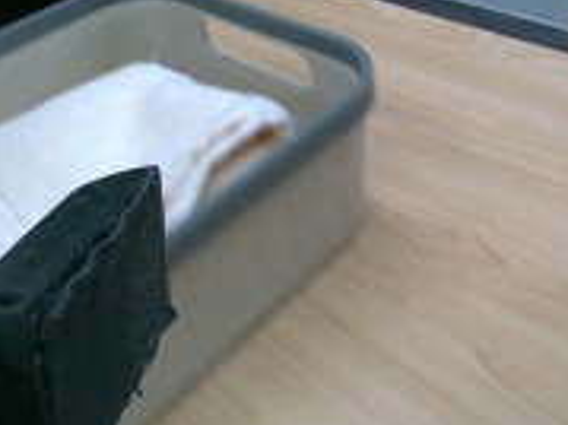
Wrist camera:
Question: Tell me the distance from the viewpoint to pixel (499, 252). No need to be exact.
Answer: 32 cm

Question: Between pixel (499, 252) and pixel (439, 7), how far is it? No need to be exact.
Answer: 135 cm

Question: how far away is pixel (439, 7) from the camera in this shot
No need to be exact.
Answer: 155 cm

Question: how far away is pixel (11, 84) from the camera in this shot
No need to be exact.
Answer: 37 cm

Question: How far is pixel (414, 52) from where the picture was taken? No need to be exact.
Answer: 46 cm

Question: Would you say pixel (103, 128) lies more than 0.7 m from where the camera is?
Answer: No

